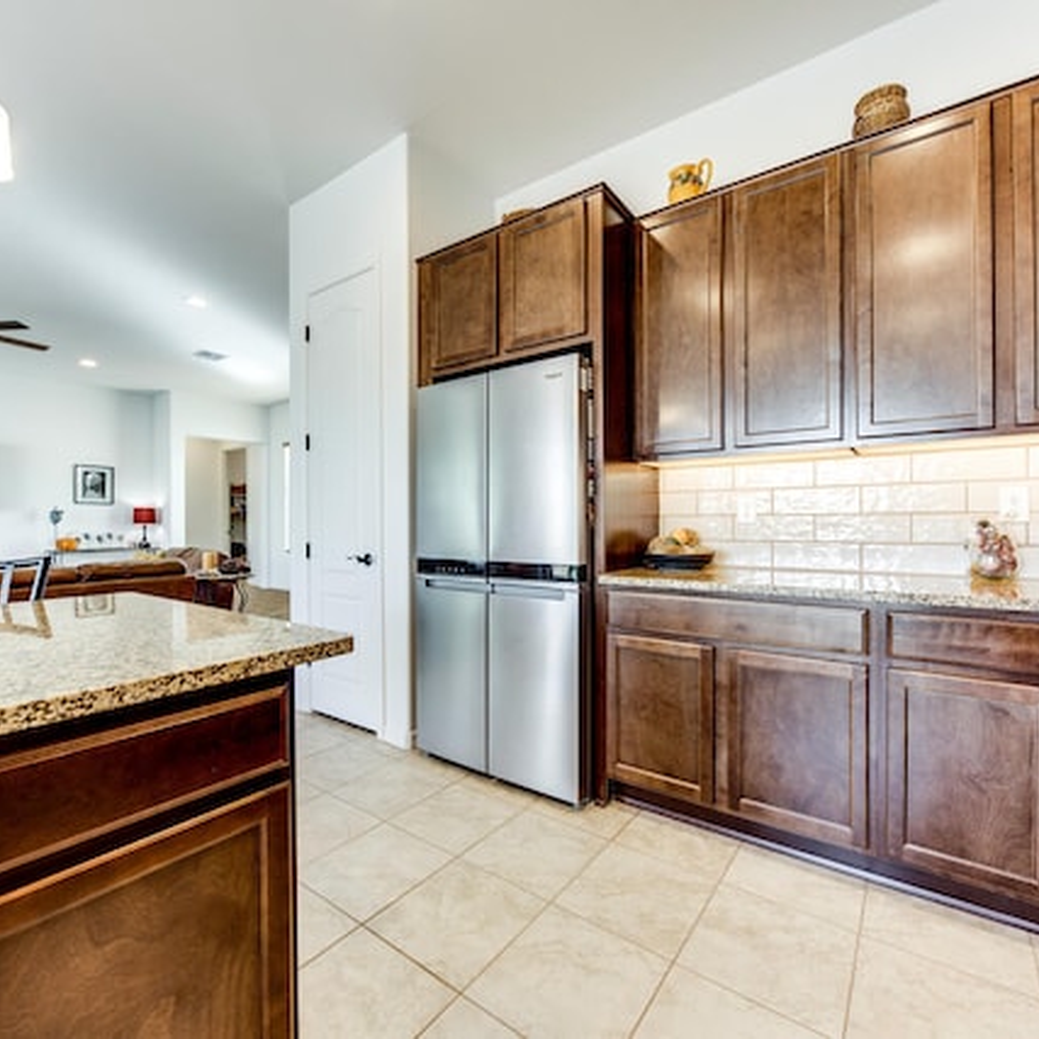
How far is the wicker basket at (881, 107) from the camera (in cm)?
201.6
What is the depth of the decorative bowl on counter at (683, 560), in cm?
239.0
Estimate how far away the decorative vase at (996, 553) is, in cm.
193.3
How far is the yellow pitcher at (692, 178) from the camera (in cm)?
244.1
